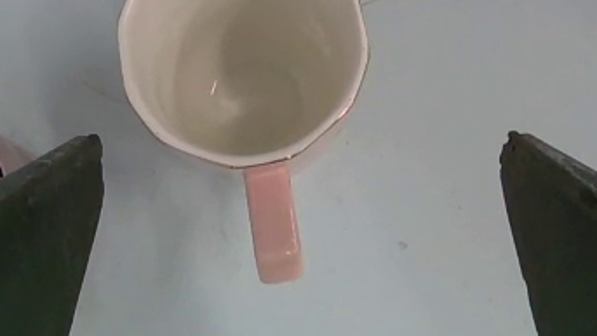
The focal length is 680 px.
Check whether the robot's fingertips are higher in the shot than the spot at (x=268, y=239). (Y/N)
Y
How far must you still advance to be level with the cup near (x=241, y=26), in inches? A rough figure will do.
5 inches
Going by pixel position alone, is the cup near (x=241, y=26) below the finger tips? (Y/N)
N
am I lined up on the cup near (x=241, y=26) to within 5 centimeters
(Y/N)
N
